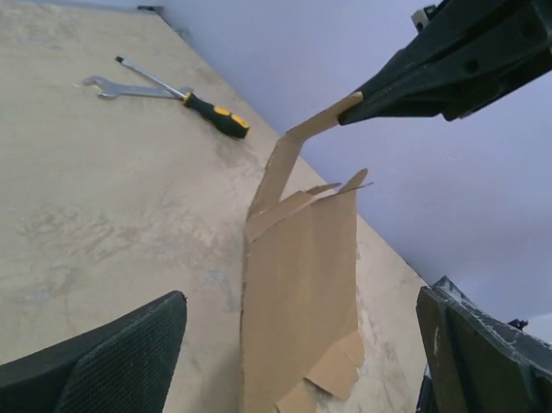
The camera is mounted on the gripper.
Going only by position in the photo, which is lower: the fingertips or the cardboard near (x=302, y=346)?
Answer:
the cardboard near (x=302, y=346)
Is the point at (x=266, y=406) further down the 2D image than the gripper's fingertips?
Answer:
yes
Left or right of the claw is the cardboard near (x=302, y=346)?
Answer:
left
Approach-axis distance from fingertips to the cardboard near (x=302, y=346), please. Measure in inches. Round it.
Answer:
4
